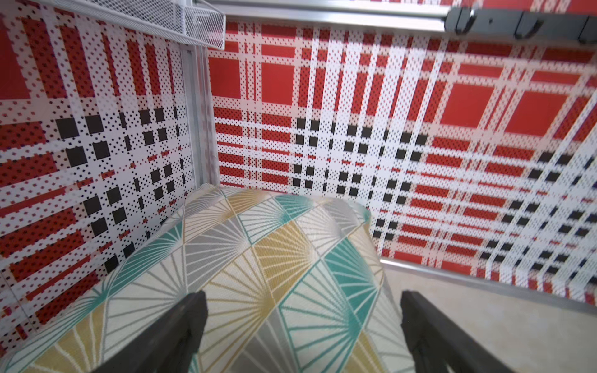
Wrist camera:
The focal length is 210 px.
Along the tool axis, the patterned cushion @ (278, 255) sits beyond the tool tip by 11.6 centimeters.
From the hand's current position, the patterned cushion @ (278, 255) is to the left.
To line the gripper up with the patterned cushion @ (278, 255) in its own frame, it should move 2.6 centimeters to the left and 8.7 centimeters down.
